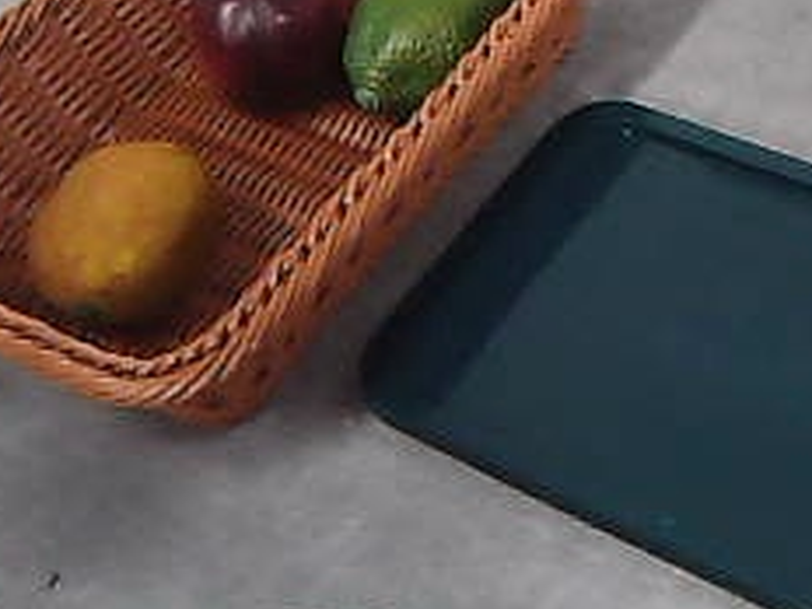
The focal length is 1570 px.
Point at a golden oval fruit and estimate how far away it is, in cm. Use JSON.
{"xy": [124, 232], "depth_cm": 53.0}
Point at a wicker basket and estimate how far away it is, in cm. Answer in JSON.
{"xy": [5, 134], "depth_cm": 59.7}
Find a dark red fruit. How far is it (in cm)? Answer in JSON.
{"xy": [274, 15], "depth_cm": 57.9}
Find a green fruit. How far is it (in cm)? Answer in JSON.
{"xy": [428, 15], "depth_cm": 57.4}
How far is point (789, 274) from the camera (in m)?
0.541
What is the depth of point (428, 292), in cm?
55.9
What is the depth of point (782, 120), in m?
0.595
